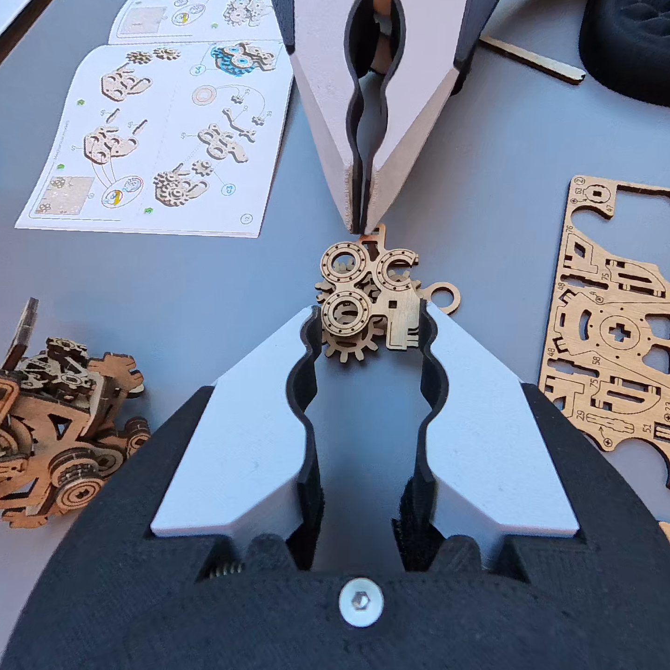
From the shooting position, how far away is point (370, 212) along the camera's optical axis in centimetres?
14.9

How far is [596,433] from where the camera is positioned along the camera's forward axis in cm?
13.1

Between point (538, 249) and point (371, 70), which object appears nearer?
point (538, 249)

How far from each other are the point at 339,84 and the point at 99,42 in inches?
9.80

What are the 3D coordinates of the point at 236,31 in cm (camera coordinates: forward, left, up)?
(26.0, 6.3, 20.1)

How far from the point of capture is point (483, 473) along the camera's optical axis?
6.9cm

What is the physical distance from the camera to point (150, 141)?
235mm

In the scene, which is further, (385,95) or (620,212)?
(620,212)

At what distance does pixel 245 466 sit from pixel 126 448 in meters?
0.101

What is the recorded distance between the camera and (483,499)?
0.064 m

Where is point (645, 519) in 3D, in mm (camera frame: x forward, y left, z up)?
(58, -53, -31)

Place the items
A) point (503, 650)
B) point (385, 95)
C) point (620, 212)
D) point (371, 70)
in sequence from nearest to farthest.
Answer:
point (503, 650) → point (385, 95) → point (620, 212) → point (371, 70)

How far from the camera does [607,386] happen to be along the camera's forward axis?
136mm

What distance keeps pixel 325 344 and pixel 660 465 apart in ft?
0.443

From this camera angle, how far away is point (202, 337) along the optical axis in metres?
0.180

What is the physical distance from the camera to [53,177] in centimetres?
23.8

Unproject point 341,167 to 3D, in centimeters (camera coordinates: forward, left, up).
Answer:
(14.2, -0.4, 6.3)

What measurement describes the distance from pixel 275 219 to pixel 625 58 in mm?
199

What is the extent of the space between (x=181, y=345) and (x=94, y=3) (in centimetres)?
30.1

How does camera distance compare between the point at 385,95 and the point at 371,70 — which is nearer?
the point at 385,95

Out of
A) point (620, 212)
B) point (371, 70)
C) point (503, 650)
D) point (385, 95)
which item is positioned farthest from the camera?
point (371, 70)

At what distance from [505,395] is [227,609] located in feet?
0.227

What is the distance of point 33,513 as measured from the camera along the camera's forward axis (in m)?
0.142
